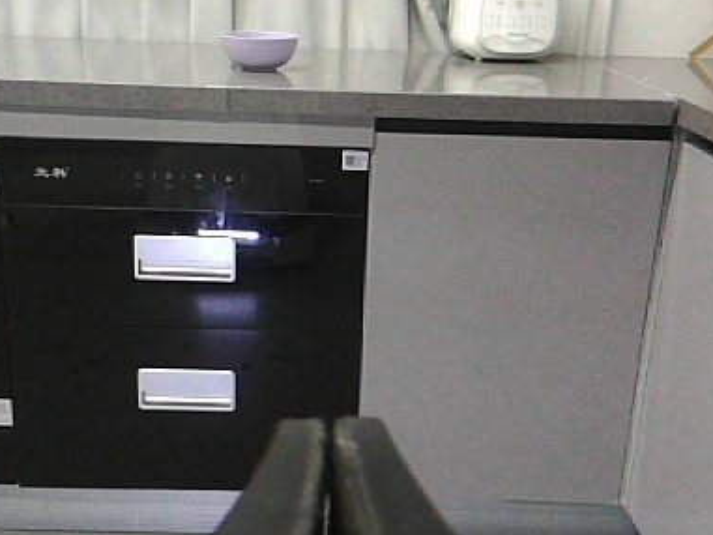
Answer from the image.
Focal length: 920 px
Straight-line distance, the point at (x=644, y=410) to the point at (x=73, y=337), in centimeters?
95.9
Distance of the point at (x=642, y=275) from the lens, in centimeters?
152.3
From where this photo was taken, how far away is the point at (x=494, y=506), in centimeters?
167.6
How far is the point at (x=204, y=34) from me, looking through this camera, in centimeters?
198.7
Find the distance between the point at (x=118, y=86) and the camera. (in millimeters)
1393
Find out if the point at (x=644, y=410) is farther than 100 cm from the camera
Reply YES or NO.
YES
